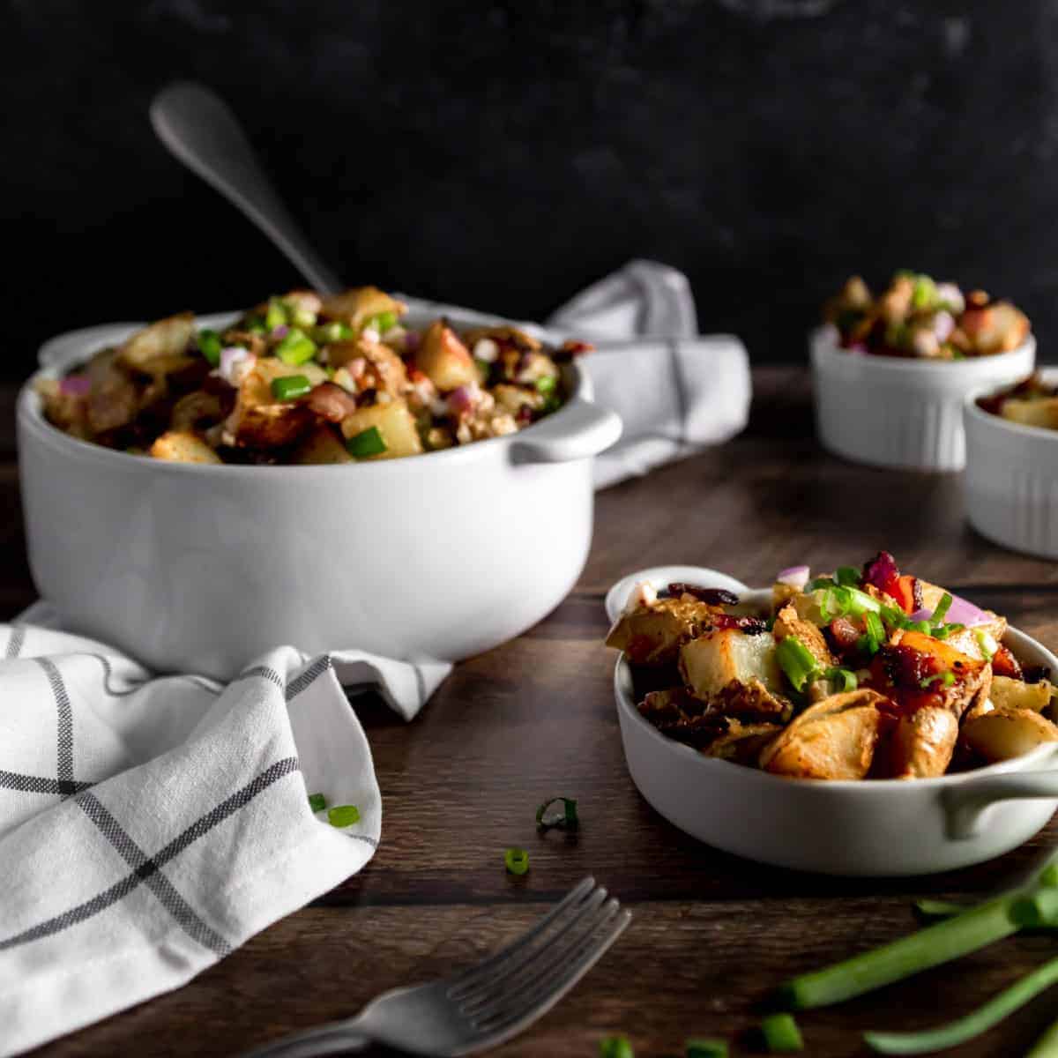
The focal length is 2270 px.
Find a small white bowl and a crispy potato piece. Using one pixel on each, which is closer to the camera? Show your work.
Small white bowl: pixel (901, 402), depth ≈ 93.3 cm
Crispy potato piece: pixel (829, 739), depth ≈ 61.9 cm
Compare the depths: 61.9 < 93.3
Answer: crispy potato piece
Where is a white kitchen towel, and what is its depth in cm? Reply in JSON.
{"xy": [657, 368], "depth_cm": 98.8}
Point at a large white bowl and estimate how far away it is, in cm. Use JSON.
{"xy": [306, 535], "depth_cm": 71.7}
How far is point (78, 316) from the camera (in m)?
1.113
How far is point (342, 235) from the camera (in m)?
1.101
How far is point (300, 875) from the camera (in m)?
0.634
